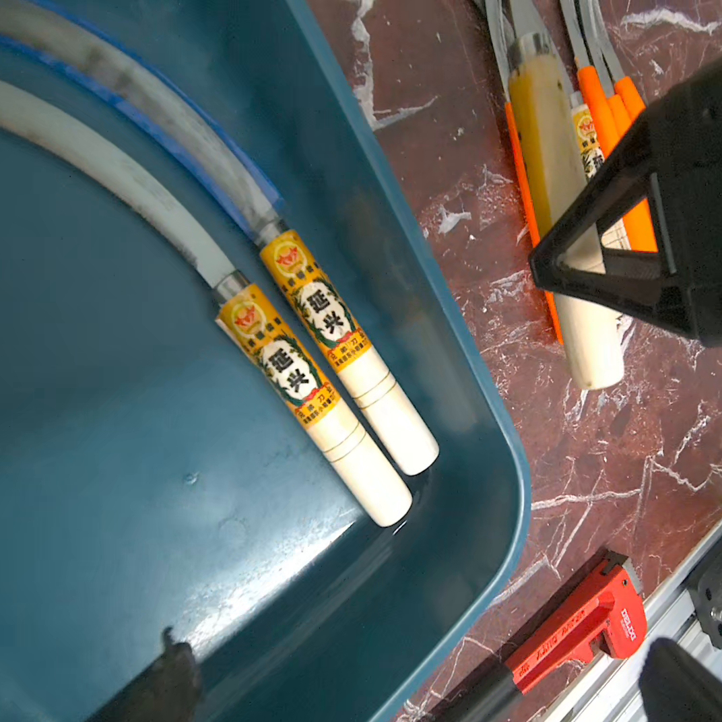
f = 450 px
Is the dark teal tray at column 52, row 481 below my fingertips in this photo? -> no
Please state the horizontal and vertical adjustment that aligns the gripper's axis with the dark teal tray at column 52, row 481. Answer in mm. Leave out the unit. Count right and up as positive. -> -150, -22
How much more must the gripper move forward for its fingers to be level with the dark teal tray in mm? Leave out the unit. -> 88
